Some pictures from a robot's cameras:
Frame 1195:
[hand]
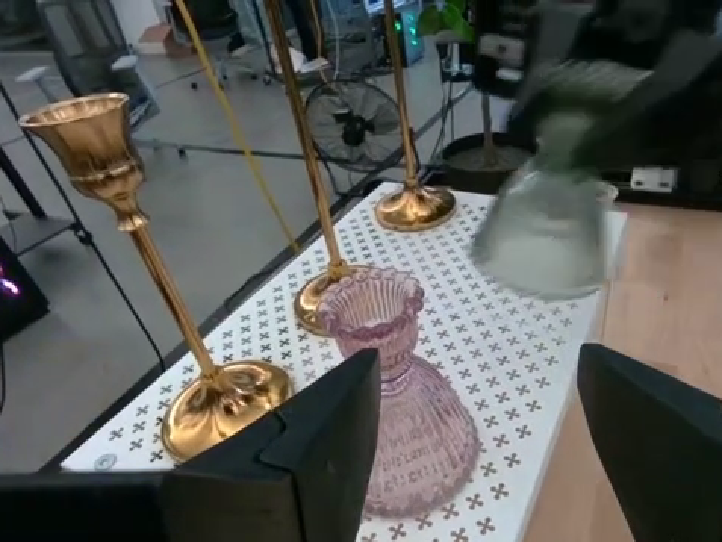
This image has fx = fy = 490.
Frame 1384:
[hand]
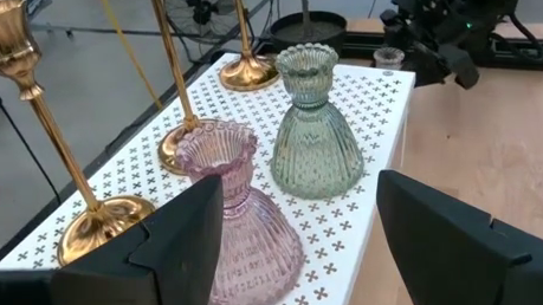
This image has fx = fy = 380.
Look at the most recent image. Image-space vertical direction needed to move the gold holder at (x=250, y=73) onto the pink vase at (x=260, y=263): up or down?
Down
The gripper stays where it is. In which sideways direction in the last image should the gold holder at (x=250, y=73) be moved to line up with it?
Right
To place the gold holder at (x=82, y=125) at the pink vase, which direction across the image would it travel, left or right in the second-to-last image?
Right
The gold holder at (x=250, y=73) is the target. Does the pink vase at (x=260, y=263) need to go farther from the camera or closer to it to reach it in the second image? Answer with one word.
Farther
